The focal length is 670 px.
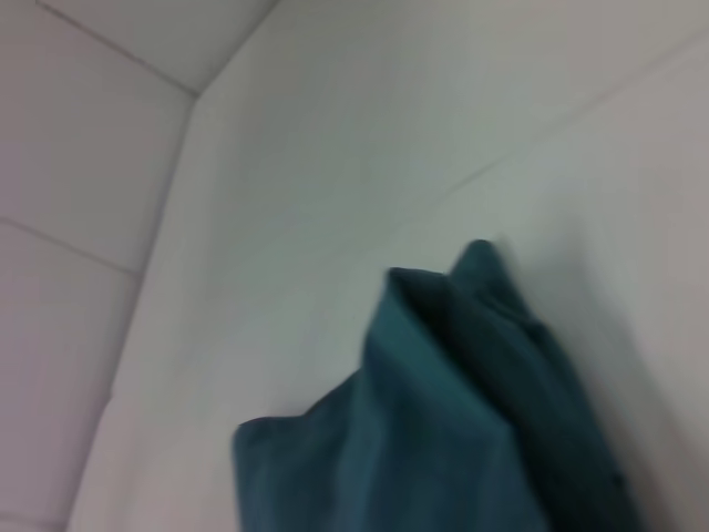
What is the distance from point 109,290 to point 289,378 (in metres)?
0.558

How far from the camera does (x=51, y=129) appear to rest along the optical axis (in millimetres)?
1031

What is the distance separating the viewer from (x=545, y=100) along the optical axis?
1.415 feet

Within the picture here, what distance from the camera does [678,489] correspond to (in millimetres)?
268

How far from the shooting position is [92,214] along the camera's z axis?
1.031 metres

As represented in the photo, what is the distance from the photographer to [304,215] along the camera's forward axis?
66.2 cm

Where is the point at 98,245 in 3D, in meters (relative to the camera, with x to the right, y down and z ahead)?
(-0.398, -0.034, 1.021)

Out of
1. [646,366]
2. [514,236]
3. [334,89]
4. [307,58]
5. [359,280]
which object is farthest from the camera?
[307,58]

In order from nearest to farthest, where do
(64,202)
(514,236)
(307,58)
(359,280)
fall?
(514,236), (359,280), (307,58), (64,202)

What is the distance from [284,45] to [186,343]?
0.438 m

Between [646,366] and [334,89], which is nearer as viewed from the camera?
[646,366]

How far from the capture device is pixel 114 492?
0.780m

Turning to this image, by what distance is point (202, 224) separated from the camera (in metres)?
0.917

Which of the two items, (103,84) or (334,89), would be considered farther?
(103,84)

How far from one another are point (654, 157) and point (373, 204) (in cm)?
25.4

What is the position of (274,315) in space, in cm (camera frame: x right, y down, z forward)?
(-8.1, 4.4, 62.4)

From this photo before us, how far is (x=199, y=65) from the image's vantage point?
1.158m

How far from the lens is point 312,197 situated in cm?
66.1

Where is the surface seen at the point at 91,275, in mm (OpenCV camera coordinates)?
(-400, 11, 1001)

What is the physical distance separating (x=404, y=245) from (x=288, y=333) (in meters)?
0.153

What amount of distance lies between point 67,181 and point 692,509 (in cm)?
97.8

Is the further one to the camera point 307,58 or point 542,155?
point 307,58

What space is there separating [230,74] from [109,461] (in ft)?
2.059
